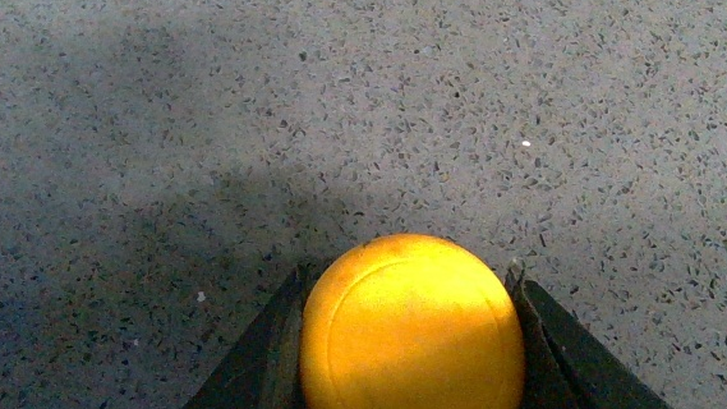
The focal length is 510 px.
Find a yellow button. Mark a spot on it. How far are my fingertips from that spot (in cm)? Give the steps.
Where the fingertips would meet: at (402, 283), depth ≈ 10.2 cm
Yellow button: at (413, 357), depth ≈ 8.1 cm
Ahead = object depth − fingertip depth = 8.1 − 10.2 = -2.1 cm
Right of the fingertips ≈ 0.0 cm
Down from the fingertips ≈ 0.7 cm
Total distance = √(ahead² + right² + down²) = √((-2.1)² + 0.0² + 0.7²) = 2.2 cm
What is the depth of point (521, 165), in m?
0.175
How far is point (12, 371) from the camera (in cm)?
14.4
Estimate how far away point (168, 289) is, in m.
0.155
